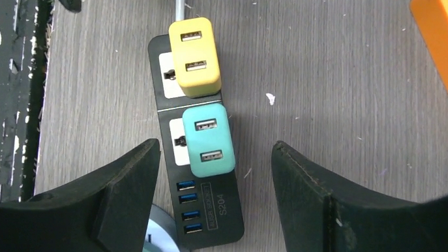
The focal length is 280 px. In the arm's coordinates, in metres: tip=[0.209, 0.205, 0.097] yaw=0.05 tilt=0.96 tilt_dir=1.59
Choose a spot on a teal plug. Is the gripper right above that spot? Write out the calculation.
Teal plug: pixel (204, 117)
Going straight down, the gripper lands at: (212, 145)
Offset right in the picture ≈ -0.004 m
Offset up in the picture ≈ 0.016 m
Picture right, in the arm's axes = (cos(yaw), sin(yaw)) = (cos(0.05), sin(0.05)) = (0.999, 0.050)
Picture up, in the arm's axes = (-sin(yaw), cos(yaw)) = (-0.050, 0.999)
Move = offset right * picture right + offset up * picture up = -0.004 * (0.999, 0.050) + 0.016 * (-0.050, 0.999) = (-0.005, 0.016) m
Target = tip + move = (0.209, 0.205) + (-0.005, 0.016) = (0.204, 0.221) m
Length of the move = sqrt((-0.005)^2 + 0.016^2) = 0.017 m
Lined up (within 0.02 m)? 0.017 < 0.02, so yes
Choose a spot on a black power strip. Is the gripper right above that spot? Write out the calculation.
Black power strip: pixel (205, 196)
Going straight down, the gripper lands at: (212, 145)
Offset right in the picture ≈ -0.003 m
Offset up in the picture ≈ -0.037 m
Picture right, in the arm's axes = (cos(yaw), sin(yaw)) = (cos(0.05), sin(0.05)) = (0.999, 0.050)
Picture up, in the arm's axes = (-sin(yaw), cos(yaw)) = (-0.050, 0.999)
Move = offset right * picture right + offset up * picture up = -0.003 * (0.999, 0.050) + (-0.037) * (-0.050, 0.999) = (-0.001, -0.037) m
Target = tip + move = (0.209, 0.205) + (-0.001, -0.037) = (0.208, 0.168) m
Length of the move = sqrt((-0.001)^2 + (-0.037)^2) = 0.037 m
Lined up (within 0.02 m)? 0.037 >= 0.02, so no
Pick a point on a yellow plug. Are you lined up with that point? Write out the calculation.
Yellow plug: pixel (190, 31)
Going straight down, the gripper lands at: (212, 145)
Offset right in the picture ≈ -0.013 m
Offset up in the picture ≈ 0.066 m
Picture right, in the arm's axes = (cos(yaw), sin(yaw)) = (cos(0.05), sin(0.05)) = (0.999, 0.050)
Picture up, in the arm's axes = (-sin(yaw), cos(yaw)) = (-0.050, 0.999)
Move = offset right * picture right + offset up * picture up = -0.013 * (0.999, 0.050) + 0.066 * (-0.050, 0.999) = (-0.016, 0.065) m
Target = tip + move = (0.209, 0.205) + (-0.016, 0.065) = (0.193, 0.270) m
Length of the move = sqrt((-0.016)^2 + 0.065^2) = 0.067 m
Lined up (within 0.02 m)? 0.067 >= 0.02, so no
